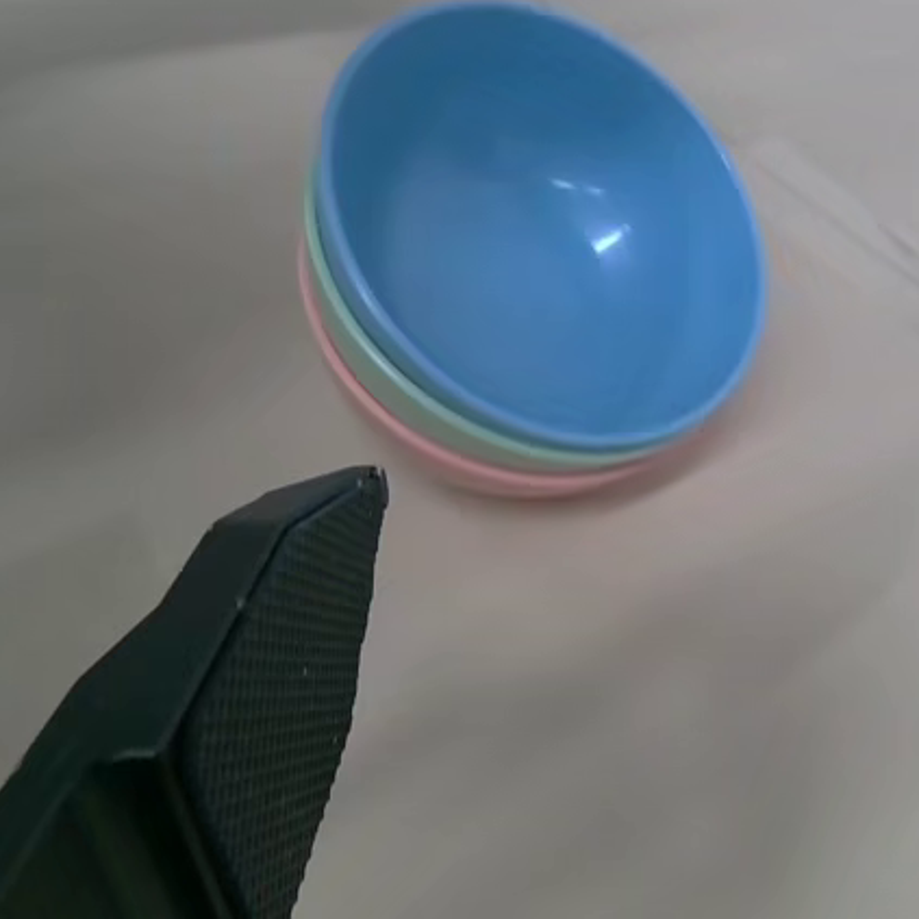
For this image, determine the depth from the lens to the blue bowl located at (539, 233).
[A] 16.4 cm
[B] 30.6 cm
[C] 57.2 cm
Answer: [B]
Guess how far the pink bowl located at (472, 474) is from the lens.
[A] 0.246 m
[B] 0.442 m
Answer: [A]
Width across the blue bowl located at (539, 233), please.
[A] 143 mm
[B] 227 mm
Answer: [A]
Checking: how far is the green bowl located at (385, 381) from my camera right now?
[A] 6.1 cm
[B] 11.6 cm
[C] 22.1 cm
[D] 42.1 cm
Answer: [C]
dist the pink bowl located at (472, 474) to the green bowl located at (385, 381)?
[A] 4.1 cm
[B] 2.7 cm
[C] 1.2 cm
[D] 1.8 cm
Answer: [A]
